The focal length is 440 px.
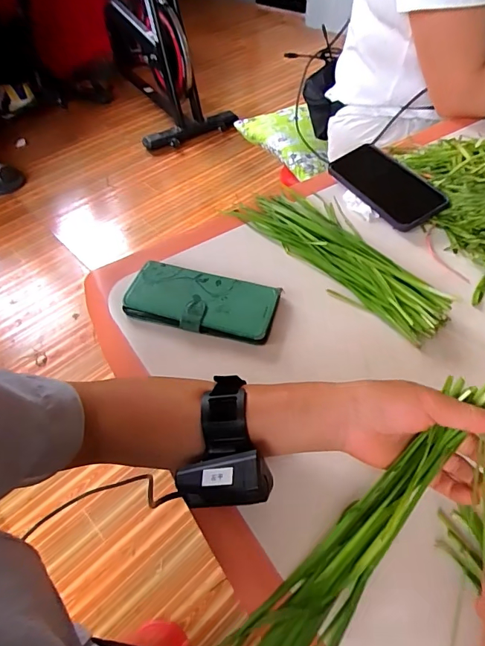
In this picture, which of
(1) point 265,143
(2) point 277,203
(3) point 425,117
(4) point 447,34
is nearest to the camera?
(2) point 277,203

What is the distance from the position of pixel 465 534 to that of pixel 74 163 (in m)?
1.99

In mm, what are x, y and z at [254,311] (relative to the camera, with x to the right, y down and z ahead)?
(12, -13, 465)

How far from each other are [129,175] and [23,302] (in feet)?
2.34

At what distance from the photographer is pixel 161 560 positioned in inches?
38.26

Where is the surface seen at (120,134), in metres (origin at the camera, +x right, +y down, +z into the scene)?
(-0.565, -0.868, 2.021)

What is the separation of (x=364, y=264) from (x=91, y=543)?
0.90 metres

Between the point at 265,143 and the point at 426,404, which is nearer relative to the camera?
the point at 426,404

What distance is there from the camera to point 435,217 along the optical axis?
0.57 m

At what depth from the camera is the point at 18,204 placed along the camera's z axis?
1706 millimetres

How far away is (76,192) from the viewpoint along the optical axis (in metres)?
1.78

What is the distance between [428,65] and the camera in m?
0.74

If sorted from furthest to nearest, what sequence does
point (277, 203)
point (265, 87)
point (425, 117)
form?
point (265, 87) > point (425, 117) > point (277, 203)

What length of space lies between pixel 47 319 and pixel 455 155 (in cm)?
122.4

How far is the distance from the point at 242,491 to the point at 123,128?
2.08 m

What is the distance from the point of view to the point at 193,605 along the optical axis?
930mm

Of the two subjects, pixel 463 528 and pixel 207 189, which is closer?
pixel 463 528

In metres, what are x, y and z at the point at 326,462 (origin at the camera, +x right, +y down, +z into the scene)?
(0.073, 0.122, 0.382)

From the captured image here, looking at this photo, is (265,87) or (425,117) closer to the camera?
(425,117)

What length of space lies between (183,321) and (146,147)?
1663 millimetres

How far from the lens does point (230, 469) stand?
0.32 meters

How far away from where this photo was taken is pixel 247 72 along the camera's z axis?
234.2cm

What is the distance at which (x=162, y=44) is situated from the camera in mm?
1823
